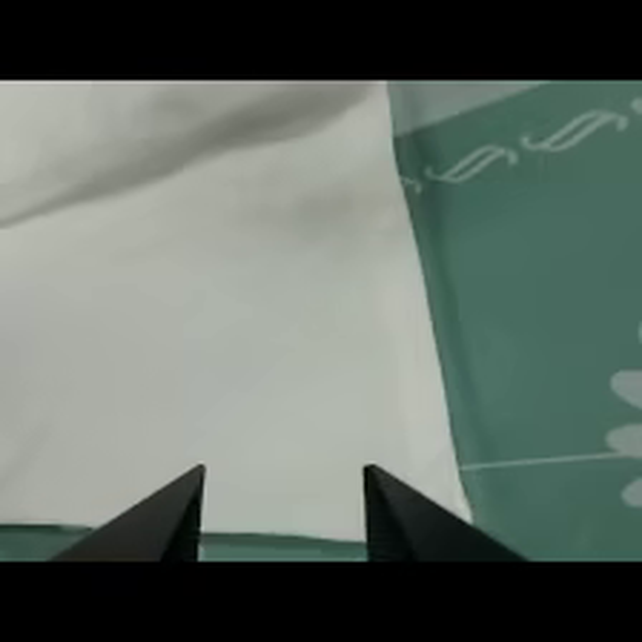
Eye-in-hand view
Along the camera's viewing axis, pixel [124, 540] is 13.9 cm out.
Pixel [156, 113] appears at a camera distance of 31.1 cm.
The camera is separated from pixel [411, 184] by 26.0 cm.
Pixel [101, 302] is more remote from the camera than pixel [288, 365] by 5.0 cm.
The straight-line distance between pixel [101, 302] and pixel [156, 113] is 10.4 cm.
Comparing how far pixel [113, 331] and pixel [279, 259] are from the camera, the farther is pixel [113, 331].
